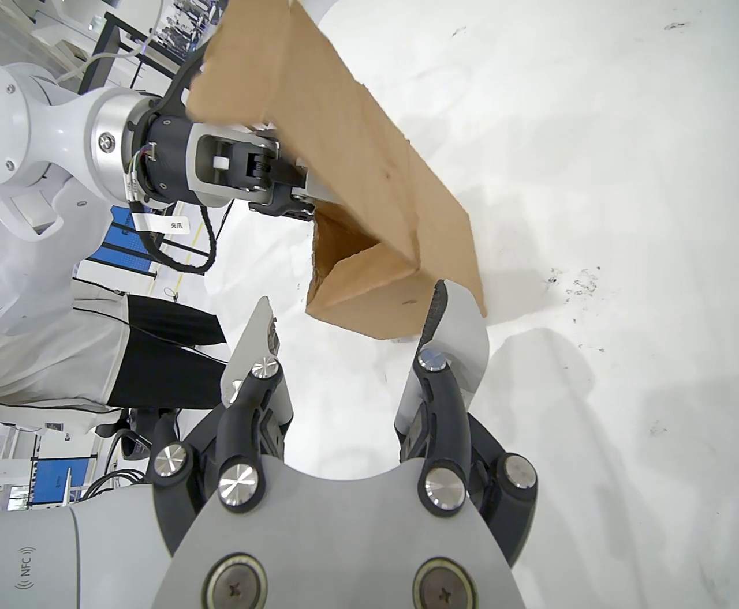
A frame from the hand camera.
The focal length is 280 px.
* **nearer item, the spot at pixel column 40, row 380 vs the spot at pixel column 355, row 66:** the spot at pixel column 355, row 66
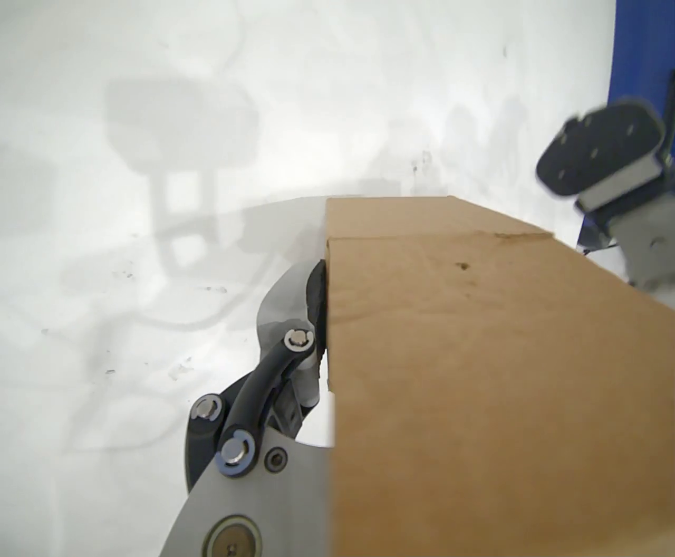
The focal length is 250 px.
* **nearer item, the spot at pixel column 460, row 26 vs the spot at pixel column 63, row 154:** the spot at pixel column 63, row 154
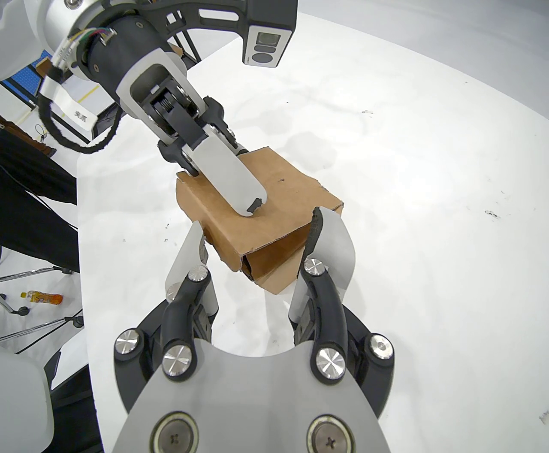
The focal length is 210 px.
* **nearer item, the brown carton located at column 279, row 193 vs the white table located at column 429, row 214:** the brown carton
